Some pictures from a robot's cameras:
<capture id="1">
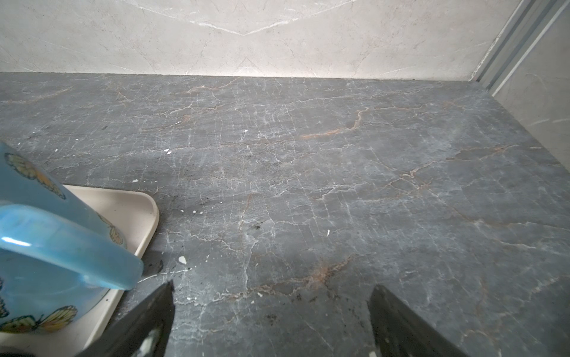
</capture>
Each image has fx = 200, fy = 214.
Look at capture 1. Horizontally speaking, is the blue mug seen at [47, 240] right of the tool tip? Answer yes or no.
no

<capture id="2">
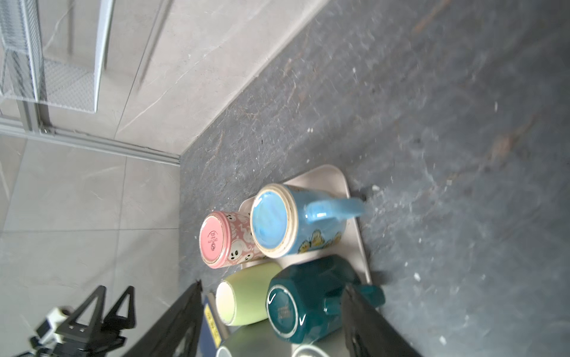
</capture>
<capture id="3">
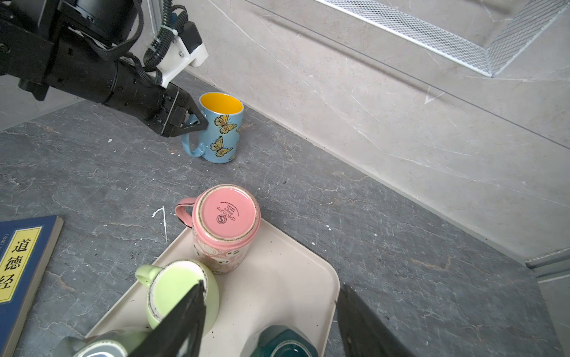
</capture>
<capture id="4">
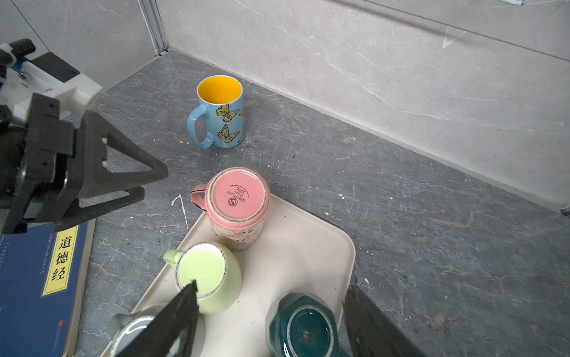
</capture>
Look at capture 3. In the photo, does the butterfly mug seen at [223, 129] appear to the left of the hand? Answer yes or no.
yes

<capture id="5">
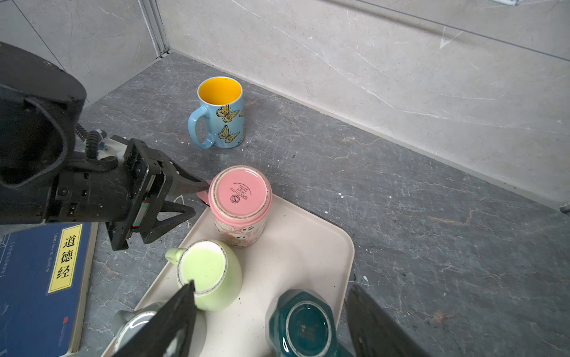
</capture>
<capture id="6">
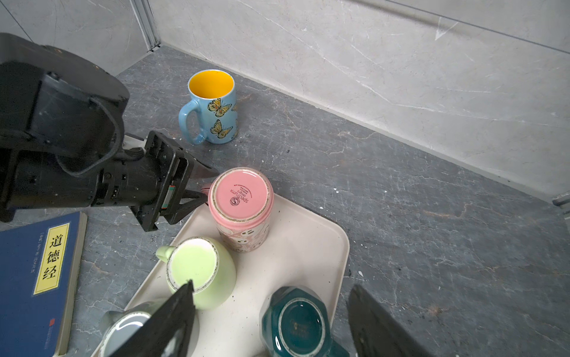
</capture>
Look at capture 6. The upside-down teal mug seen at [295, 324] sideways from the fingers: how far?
right by 2.1 cm

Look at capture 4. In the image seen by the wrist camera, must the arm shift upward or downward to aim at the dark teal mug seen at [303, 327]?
down

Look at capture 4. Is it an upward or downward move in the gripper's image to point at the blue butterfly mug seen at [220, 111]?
up

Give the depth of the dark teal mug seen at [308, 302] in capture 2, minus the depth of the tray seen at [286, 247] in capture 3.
-16.4 cm

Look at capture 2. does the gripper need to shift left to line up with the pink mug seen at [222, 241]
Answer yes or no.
yes

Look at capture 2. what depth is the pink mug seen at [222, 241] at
30.9 cm

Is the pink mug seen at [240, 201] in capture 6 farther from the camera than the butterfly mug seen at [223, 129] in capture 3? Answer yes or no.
no

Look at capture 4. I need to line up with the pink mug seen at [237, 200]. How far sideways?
left by 5.0 cm

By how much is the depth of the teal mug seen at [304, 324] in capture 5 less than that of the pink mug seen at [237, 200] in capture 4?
5.4 cm

